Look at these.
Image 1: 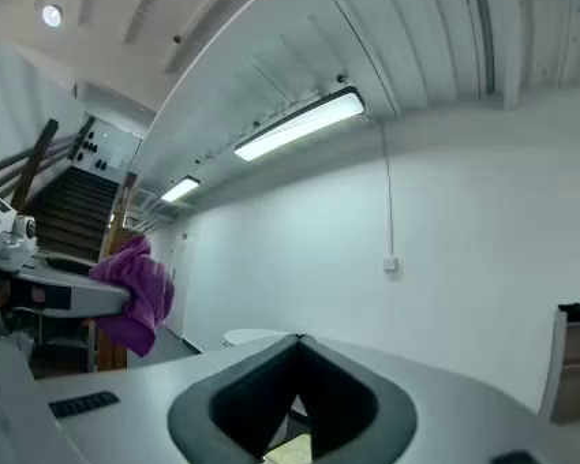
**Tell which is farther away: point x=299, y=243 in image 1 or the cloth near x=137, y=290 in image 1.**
point x=299, y=243 in image 1

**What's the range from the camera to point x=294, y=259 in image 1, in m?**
1.78m

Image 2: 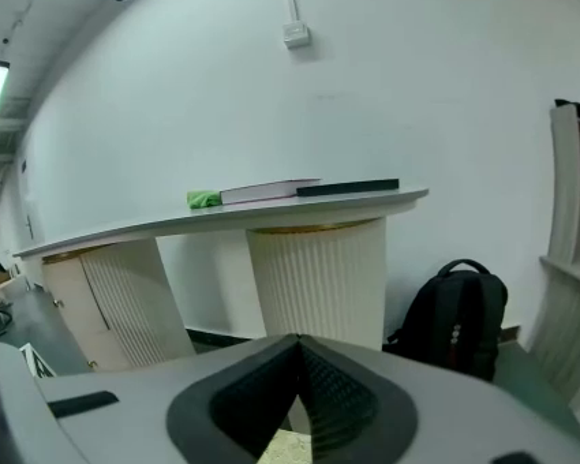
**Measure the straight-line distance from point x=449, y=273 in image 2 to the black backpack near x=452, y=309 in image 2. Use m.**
0.11m

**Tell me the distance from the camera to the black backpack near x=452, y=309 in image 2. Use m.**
0.44m

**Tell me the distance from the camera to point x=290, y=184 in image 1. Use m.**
2.10m

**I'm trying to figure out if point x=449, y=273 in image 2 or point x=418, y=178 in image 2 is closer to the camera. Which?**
point x=449, y=273 in image 2

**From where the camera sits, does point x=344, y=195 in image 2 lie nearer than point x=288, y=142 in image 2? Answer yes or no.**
yes

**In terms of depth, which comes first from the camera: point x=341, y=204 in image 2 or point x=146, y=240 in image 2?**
point x=341, y=204 in image 2

